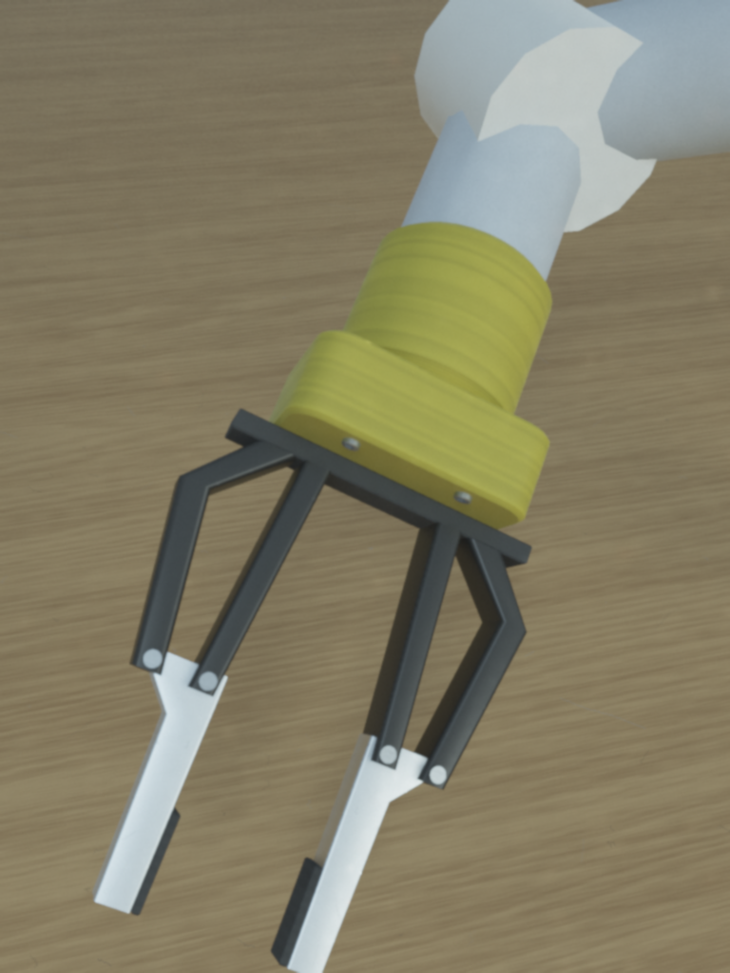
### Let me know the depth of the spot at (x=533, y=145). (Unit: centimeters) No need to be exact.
about 27 cm

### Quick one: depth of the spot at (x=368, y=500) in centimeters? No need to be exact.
about 26 cm

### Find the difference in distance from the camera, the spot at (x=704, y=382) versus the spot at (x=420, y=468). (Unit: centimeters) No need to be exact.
about 35 cm

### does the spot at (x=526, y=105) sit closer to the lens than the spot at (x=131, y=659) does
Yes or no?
no

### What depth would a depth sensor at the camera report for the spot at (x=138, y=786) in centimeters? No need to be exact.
about 23 cm

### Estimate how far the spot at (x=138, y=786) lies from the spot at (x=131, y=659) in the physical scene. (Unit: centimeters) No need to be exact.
about 3 cm

